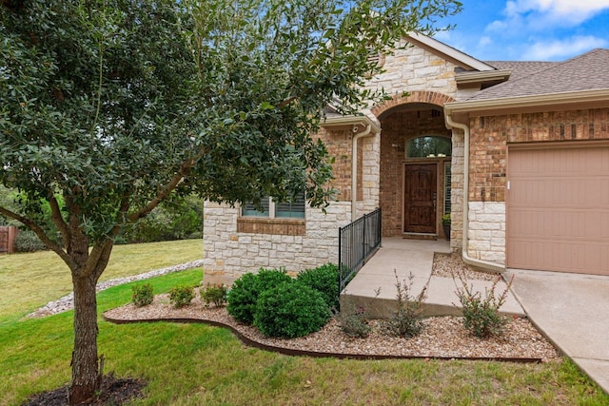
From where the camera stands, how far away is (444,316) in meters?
4.29

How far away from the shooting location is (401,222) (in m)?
10.2

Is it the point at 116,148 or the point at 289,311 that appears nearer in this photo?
the point at 116,148

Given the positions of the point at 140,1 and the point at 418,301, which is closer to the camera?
the point at 140,1

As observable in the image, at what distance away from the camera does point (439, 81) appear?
7.83m

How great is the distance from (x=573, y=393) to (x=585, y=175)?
438 cm

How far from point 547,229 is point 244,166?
18.9 ft

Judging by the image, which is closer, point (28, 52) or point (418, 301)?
point (28, 52)

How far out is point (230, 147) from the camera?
2.46 metres

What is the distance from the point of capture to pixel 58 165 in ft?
7.00

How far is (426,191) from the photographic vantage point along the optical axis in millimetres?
10062

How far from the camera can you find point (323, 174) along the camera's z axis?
3.11 metres

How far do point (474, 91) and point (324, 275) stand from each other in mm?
5599

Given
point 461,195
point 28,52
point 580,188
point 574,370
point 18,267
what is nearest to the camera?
point 28,52

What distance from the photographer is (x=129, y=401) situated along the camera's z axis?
337 centimetres

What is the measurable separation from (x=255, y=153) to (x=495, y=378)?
2.96 metres

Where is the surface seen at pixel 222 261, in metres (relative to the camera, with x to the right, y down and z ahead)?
(-1.99, 1.43, 7.96)

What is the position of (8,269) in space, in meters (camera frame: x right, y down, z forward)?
(-10.21, 2.29, 11.34)

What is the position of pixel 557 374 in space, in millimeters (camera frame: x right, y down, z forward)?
(2282, 1547, 2973)

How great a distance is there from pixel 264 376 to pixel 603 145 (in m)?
6.41

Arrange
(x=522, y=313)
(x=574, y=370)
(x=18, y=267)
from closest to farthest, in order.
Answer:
(x=574, y=370) → (x=522, y=313) → (x=18, y=267)

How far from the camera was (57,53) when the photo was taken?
2.77 meters

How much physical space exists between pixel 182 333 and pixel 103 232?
10.9 ft
